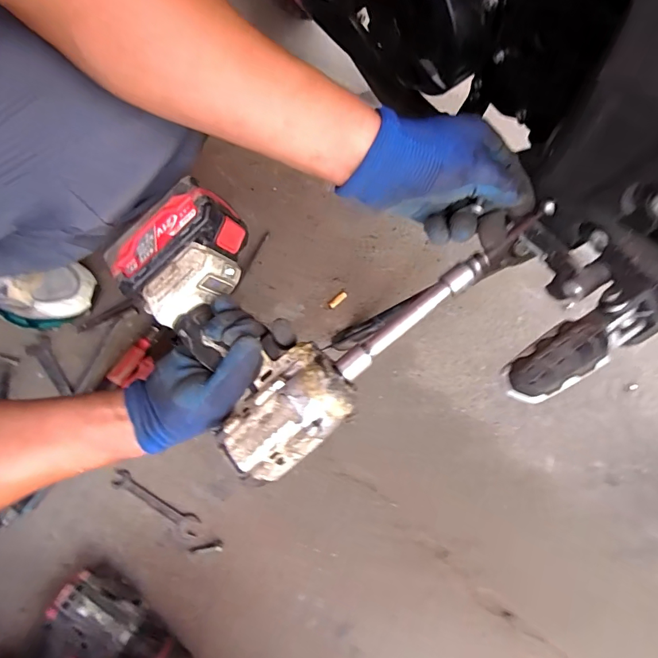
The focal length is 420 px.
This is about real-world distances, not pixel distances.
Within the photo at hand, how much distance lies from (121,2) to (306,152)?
133mm

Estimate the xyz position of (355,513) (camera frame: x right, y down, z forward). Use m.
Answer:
(0.030, 0.212, 0.497)

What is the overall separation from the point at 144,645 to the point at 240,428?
9.63 inches

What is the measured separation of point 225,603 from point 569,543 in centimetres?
38.5

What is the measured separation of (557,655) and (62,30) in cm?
67.5

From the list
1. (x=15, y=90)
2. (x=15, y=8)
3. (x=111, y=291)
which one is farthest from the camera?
(x=111, y=291)

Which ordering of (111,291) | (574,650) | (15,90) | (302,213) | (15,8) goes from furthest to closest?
(302,213) → (111,291) → (574,650) → (15,90) → (15,8)

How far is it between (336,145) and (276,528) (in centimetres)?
40.9

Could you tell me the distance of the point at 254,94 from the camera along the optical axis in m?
0.269

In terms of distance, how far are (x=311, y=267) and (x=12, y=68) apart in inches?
15.39

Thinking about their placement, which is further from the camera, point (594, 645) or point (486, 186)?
point (594, 645)

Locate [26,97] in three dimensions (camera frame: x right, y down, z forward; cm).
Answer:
(-21.1, -16.1, 29.0)

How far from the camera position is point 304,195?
655 millimetres

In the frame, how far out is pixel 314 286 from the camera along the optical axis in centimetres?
60.3

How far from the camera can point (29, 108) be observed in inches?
11.53

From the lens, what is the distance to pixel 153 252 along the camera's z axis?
36.3cm

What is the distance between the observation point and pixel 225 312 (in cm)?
36.4

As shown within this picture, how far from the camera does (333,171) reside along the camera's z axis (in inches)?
11.34

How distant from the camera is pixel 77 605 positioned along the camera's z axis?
389 mm

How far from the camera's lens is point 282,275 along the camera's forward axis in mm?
604

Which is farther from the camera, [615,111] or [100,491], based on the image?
[100,491]

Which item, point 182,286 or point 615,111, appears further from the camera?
point 182,286

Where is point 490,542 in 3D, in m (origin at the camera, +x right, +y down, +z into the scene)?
(0.182, 0.240, 0.487)
